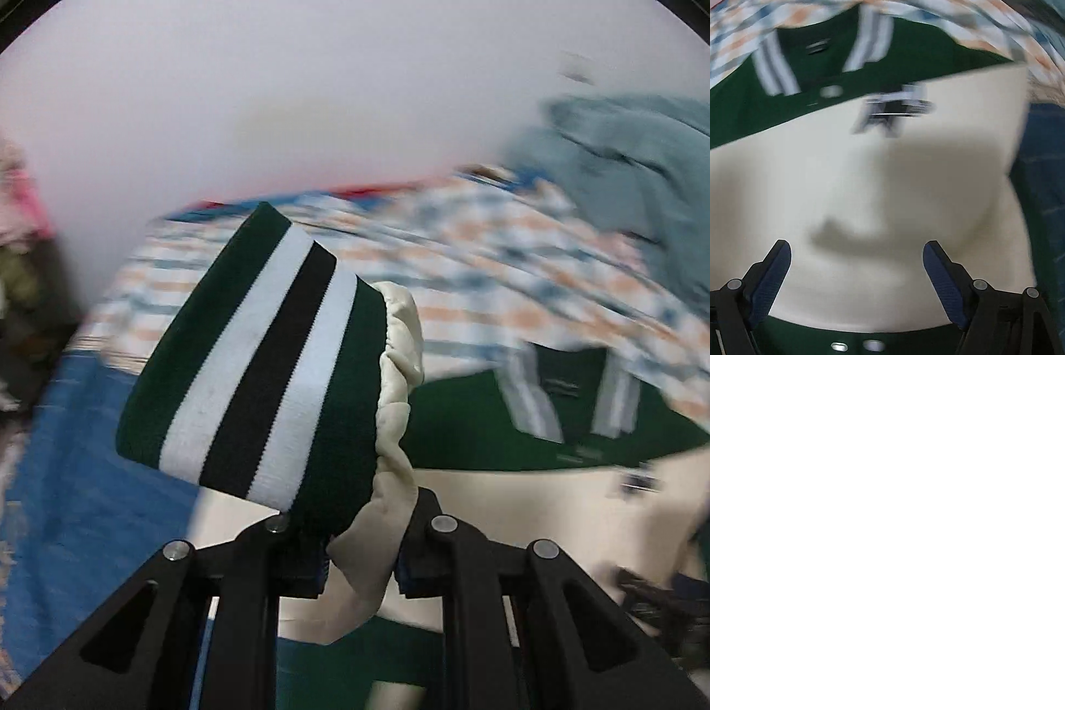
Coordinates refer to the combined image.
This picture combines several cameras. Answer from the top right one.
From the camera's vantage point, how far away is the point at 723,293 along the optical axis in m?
0.049

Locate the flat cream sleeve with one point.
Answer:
(841, 190)

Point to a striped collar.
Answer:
(773, 62)

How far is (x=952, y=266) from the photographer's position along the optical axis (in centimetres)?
8.6

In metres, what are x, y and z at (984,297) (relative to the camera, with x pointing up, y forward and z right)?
(-0.047, 0.064, 0.041)

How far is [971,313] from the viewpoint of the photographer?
5.9 centimetres

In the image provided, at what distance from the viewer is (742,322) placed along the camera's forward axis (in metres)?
0.039

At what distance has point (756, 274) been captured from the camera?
67 mm

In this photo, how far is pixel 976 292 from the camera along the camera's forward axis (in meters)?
0.068

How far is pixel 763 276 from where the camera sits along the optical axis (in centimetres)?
6.7

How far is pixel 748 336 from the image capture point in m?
0.035

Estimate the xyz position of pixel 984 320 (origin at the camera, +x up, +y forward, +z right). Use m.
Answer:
(-0.049, 0.052, 0.037)
